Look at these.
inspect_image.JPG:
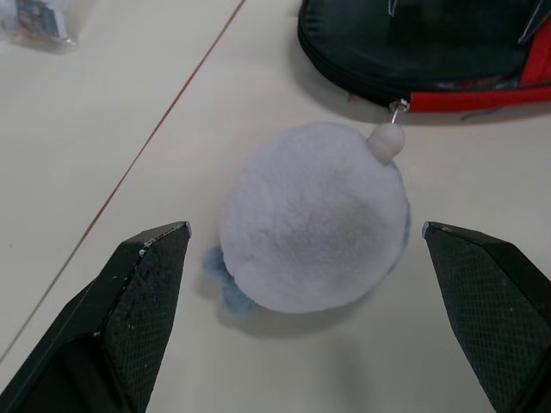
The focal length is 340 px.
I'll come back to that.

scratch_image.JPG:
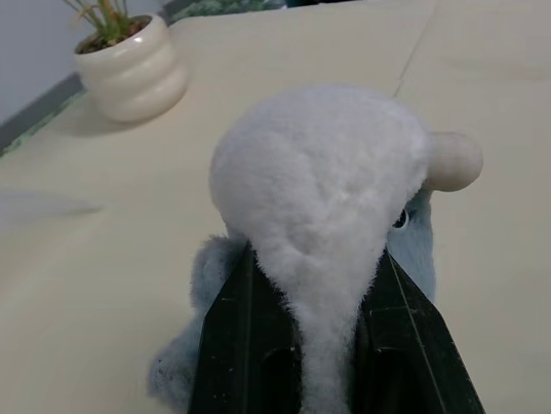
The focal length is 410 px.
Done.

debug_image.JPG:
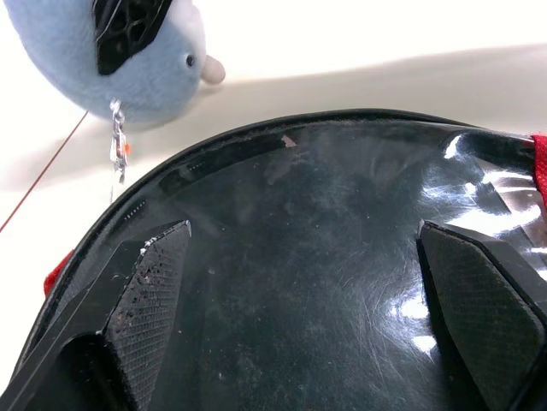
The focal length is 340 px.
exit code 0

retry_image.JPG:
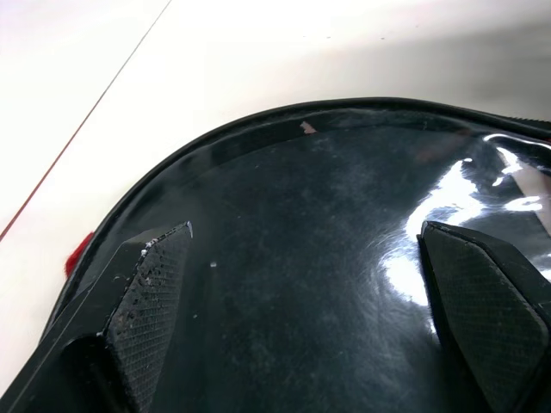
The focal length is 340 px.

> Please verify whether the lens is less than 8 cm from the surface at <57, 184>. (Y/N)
N
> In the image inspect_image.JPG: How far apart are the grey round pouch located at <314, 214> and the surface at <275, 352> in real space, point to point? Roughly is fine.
Just about 7 cm.
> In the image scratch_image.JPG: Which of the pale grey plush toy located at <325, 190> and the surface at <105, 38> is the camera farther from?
The surface at <105, 38> is further.
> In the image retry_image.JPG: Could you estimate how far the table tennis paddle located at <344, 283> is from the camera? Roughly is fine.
Around 10 cm.
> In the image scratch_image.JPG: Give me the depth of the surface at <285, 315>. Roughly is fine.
The surface at <285, 315> sits about 6 cm away.
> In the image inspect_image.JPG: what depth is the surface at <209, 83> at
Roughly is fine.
The camera is 25 cm from the surface at <209, 83>.
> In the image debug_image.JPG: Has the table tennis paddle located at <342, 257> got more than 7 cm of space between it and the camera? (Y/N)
Y
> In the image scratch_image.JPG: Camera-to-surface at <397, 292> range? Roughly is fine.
The camera is 7 cm from the surface at <397, 292>.
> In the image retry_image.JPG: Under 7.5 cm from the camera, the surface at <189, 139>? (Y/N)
N
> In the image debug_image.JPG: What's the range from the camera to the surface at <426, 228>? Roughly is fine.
Roughly 10 cm.
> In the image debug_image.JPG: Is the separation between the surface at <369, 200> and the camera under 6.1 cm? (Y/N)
N
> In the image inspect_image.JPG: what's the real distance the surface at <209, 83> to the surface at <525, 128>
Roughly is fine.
Just about 20 cm.
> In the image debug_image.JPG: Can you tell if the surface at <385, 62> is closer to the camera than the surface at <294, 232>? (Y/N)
N
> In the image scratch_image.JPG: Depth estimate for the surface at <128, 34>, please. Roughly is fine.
Maybe 39 cm.
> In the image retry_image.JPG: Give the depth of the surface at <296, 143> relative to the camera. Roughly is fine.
The surface at <296, 143> sits about 14 cm away.
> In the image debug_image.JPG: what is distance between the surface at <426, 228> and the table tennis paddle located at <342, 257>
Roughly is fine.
My estimate is 3 cm.
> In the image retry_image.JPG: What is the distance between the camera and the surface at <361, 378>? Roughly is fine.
Its depth is about 9 cm.
